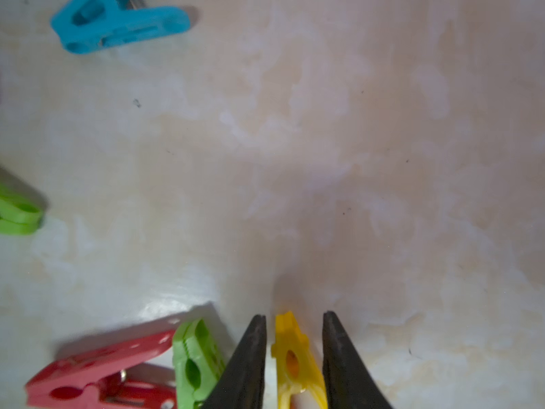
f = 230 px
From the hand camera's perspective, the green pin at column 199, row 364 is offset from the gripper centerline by 11mm down.
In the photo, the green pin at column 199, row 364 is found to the left of the gripper.
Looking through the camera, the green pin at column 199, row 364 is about 95mm away.
